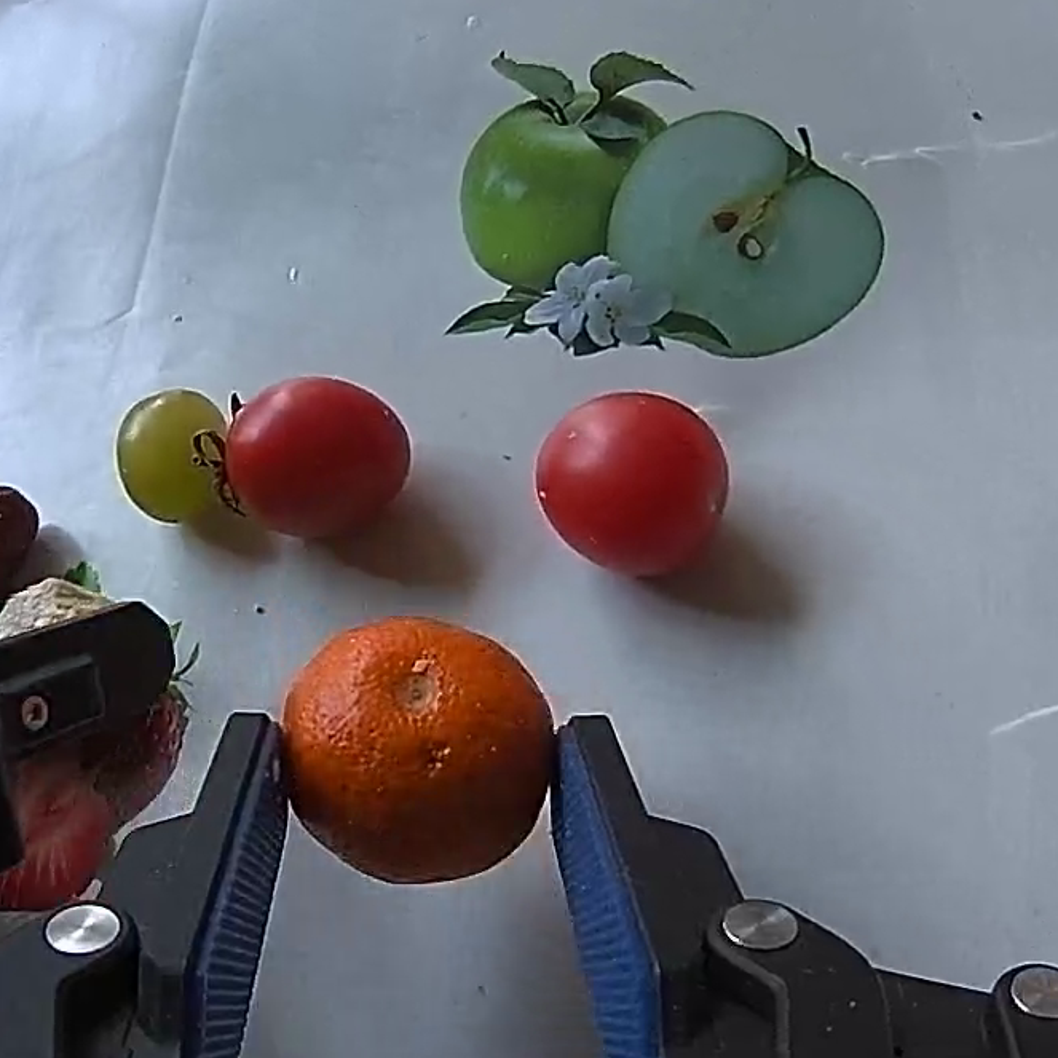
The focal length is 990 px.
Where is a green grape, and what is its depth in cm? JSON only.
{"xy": [168, 481], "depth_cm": 19.1}
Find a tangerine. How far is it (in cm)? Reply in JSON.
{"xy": [417, 741], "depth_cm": 11.3}
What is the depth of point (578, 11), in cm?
22.4
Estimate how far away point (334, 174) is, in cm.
22.7
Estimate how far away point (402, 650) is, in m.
0.122
